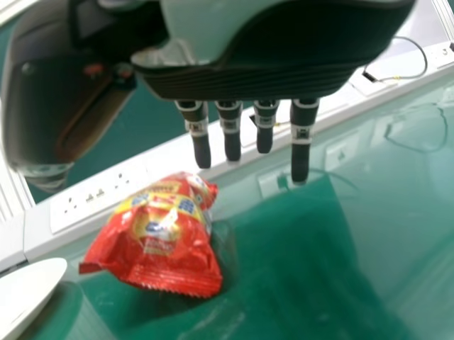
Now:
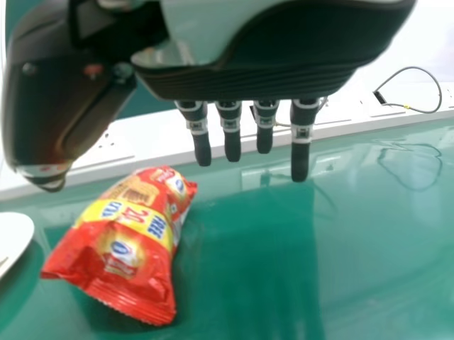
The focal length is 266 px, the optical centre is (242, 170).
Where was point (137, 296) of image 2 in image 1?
[180, 270]
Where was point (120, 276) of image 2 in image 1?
[159, 255]
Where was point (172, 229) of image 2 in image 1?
[201, 212]
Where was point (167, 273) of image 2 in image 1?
[205, 241]
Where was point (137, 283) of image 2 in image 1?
[177, 256]
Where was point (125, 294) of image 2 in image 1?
[167, 272]
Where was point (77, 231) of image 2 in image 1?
[110, 223]
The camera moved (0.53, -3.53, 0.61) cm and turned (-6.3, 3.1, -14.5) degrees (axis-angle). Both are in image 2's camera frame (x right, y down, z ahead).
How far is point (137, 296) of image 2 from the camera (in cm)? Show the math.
In image 1: (180, 270)
Lens distortion: too large to triangulate
Estimated depth ~ 11.3 cm
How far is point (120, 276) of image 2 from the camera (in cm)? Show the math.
In image 1: (159, 255)
Lens distortion: too large to triangulate
Estimated depth ~ 11.4 cm
